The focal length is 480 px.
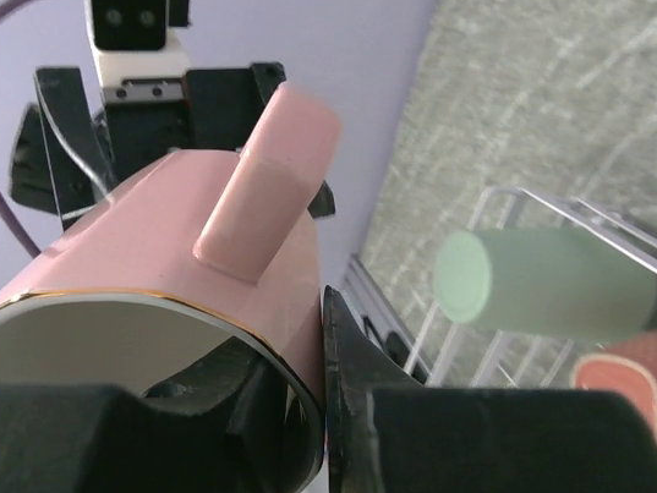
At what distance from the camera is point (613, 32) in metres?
0.41

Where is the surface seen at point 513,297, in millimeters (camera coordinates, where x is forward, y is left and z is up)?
(289, -110, -31)

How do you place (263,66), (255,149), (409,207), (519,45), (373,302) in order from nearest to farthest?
(255,149), (263,66), (519,45), (409,207), (373,302)

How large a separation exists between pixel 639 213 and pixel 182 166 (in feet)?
1.24

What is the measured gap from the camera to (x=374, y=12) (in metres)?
0.67

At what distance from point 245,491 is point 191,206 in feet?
0.21

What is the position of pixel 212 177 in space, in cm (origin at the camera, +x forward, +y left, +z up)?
(12.8, 3.1, 1.8)

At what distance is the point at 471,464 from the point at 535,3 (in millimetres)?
578

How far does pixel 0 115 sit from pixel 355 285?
577 mm

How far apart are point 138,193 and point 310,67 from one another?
62.0 cm

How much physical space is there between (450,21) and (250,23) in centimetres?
27.0

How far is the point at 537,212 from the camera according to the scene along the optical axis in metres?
0.48

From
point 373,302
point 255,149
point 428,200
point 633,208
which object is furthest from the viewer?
point 373,302

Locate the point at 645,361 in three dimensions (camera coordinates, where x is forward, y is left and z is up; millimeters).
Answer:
(225, -148, -54)

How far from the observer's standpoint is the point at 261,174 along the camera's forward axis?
0.09m

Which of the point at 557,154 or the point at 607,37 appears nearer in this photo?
the point at 607,37

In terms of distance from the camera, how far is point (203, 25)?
2.046 feet

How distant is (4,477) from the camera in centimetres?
3.0

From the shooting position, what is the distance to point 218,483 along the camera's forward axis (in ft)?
0.20

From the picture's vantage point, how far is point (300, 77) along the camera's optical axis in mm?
692

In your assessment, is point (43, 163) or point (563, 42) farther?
point (563, 42)

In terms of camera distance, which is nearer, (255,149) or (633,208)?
(255,149)

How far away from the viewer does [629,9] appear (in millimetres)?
399
